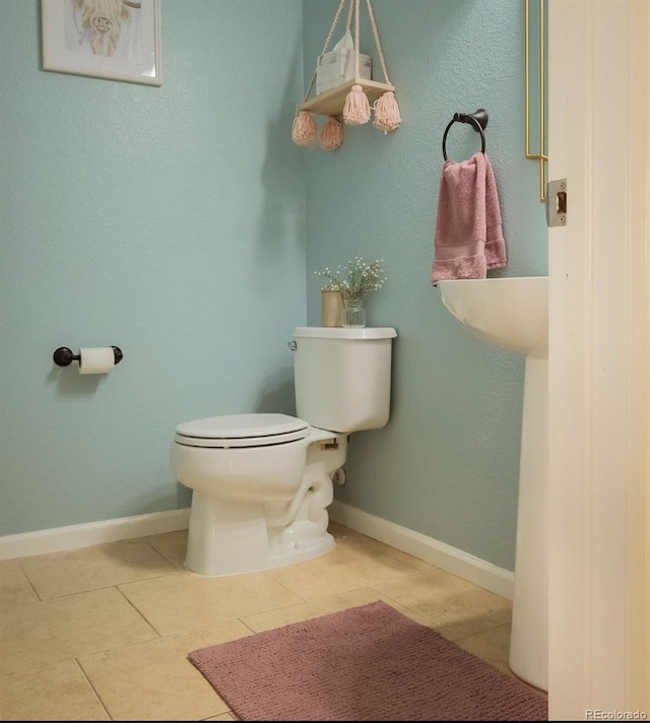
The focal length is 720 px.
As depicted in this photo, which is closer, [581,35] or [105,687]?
[581,35]

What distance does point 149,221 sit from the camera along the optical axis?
8.62ft

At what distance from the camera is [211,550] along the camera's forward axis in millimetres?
2236

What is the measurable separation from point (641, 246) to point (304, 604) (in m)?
1.36

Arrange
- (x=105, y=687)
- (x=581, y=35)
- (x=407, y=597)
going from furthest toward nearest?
(x=407, y=597) > (x=105, y=687) > (x=581, y=35)

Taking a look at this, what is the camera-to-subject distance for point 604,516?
1122 mm

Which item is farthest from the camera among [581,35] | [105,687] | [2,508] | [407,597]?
[2,508]

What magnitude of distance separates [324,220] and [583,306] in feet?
5.92

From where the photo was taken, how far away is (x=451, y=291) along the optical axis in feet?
5.39

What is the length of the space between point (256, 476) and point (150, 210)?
109 centimetres

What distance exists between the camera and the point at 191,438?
2217mm

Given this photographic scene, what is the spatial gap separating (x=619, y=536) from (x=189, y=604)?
129cm

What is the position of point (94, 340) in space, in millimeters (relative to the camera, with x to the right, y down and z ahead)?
(-811, -73, 2543)

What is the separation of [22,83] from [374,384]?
60.5 inches

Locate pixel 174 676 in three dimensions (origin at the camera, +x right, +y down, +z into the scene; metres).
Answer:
(-0.33, 0.70, 1.60)

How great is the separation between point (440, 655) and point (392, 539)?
2.72ft

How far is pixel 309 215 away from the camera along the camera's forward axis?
9.57 ft

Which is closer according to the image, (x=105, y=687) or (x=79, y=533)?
(x=105, y=687)

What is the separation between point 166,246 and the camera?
8.73 feet

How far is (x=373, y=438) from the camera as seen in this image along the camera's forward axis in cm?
261

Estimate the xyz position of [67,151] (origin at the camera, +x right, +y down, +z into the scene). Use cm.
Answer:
(-88, -72, 247)

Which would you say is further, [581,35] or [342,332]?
[342,332]

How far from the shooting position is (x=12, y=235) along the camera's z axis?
240 cm
